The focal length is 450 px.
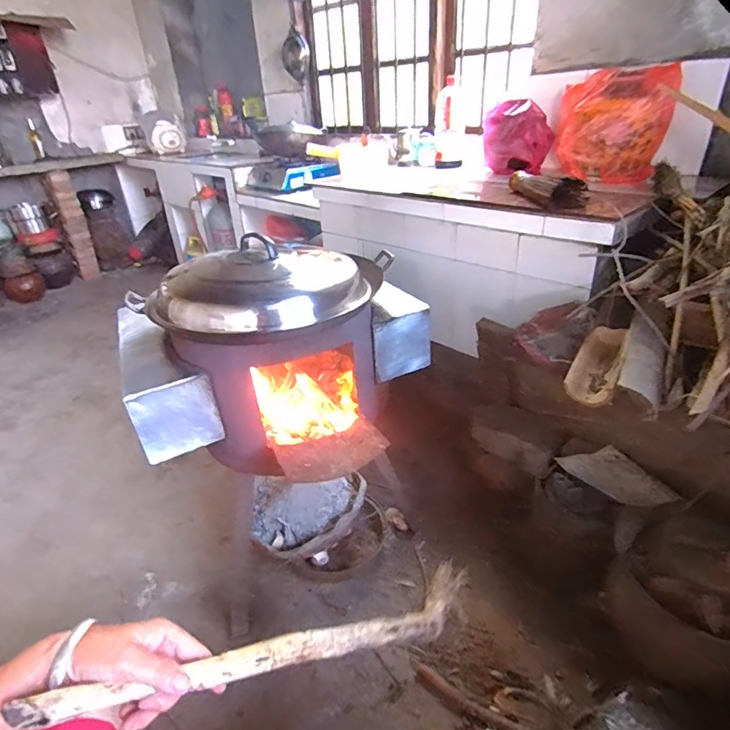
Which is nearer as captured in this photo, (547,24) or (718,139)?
(718,139)

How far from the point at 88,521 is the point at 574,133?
5.750ft

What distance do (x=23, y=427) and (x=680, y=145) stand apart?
238.4 centimetres

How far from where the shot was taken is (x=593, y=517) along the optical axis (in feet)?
3.357

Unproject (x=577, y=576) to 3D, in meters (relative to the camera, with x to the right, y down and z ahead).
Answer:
(0.462, 0.460, 1.010)

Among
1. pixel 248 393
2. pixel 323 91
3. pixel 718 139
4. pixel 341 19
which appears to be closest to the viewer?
pixel 248 393

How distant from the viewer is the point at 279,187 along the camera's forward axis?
2.145 meters

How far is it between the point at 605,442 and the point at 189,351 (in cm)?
93.0

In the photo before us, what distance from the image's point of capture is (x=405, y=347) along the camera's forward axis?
923 millimetres

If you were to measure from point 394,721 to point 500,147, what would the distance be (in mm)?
1543

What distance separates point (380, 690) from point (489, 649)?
0.237m

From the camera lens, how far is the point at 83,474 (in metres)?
1.479

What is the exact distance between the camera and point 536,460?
115.7 centimetres

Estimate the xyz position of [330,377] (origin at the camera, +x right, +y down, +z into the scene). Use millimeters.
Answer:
(-79, 27, 1036)

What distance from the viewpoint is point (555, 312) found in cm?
103.5

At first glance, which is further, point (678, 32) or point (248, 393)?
point (678, 32)

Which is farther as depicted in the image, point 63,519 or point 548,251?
point 63,519

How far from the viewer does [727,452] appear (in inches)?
33.40

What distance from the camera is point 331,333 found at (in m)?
0.749

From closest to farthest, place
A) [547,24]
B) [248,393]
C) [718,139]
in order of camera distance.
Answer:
[248,393]
[718,139]
[547,24]

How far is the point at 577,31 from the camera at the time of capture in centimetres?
135.8

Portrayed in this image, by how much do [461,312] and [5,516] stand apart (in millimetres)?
1504

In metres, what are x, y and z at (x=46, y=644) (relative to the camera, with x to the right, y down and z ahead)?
(-0.261, 0.229, 0.378)
